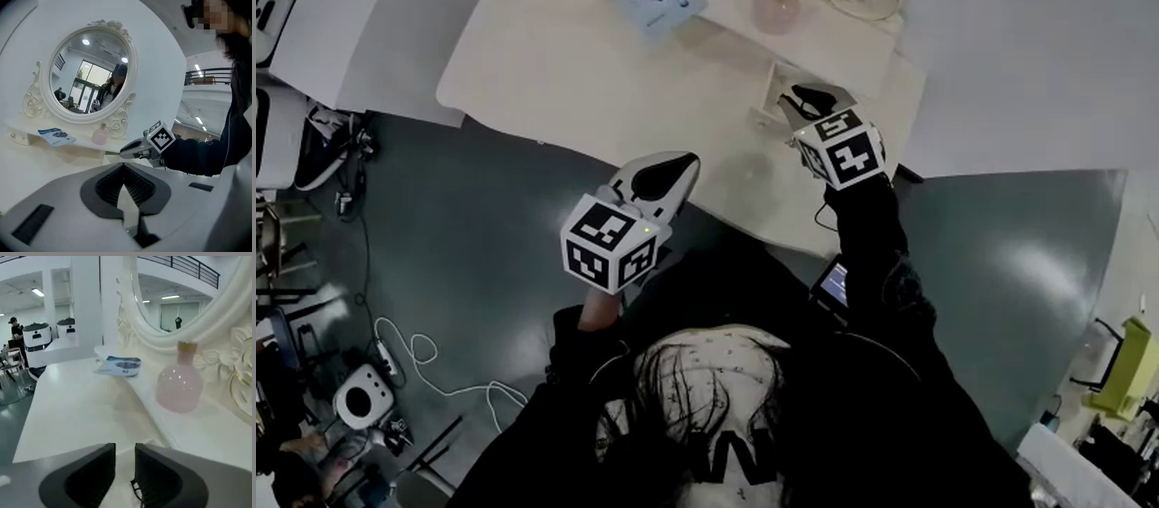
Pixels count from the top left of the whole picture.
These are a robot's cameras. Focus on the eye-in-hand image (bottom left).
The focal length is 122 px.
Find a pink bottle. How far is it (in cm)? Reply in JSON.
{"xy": [179, 383], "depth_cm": 17.6}
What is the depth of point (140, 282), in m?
0.393
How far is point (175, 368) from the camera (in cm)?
18.3
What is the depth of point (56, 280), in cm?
282.7
